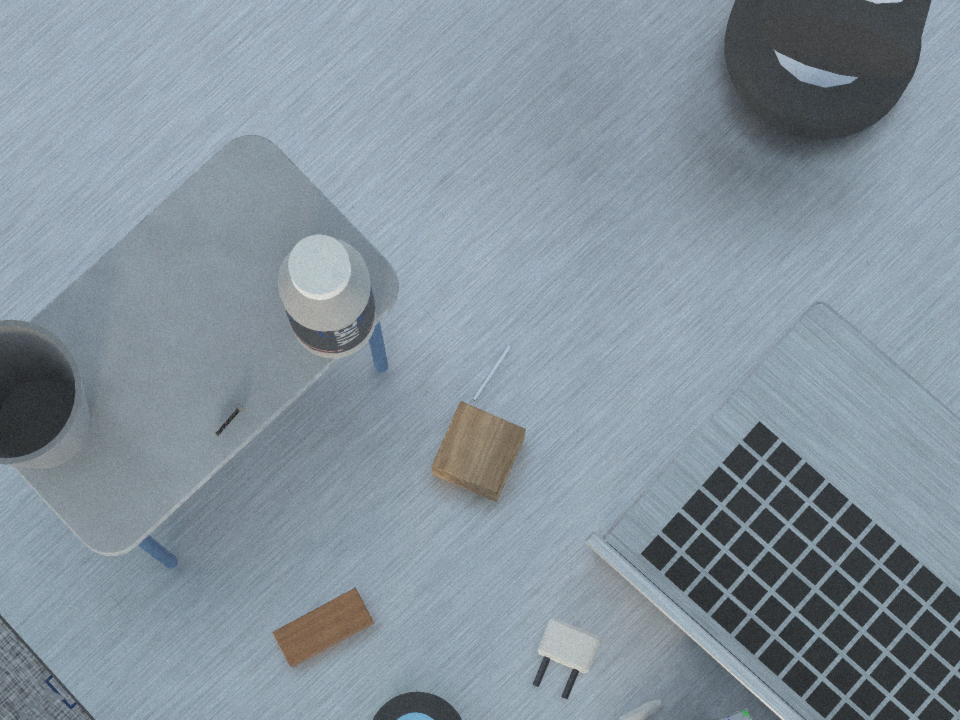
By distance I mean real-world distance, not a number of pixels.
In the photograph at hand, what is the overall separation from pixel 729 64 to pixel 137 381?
1.512ft

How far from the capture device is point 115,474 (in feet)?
4.25

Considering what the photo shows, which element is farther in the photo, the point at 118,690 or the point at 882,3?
the point at 118,690

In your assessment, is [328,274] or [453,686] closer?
[328,274]

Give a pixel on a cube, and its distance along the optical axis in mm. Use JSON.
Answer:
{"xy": [478, 451], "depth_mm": 1466}

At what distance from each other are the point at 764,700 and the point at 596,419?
0.921ft

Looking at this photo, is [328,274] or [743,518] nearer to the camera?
[328,274]

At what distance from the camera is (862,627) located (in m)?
1.48

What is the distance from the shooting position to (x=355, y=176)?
154.0 centimetres

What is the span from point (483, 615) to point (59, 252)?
0.35m

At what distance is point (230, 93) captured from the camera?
155.0 centimetres

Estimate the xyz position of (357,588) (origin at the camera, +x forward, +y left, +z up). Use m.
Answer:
(1.494, 0.075, -0.141)

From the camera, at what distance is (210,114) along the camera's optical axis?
5.076 ft

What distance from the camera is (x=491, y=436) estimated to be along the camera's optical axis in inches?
57.76

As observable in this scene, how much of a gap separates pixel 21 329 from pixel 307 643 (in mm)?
335

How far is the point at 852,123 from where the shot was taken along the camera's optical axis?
1.51 meters

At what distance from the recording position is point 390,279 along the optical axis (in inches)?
51.71

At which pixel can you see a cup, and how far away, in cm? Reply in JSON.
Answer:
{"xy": [39, 398], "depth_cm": 129.7}

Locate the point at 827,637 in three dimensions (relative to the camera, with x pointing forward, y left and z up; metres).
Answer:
(1.477, -0.212, -0.169)
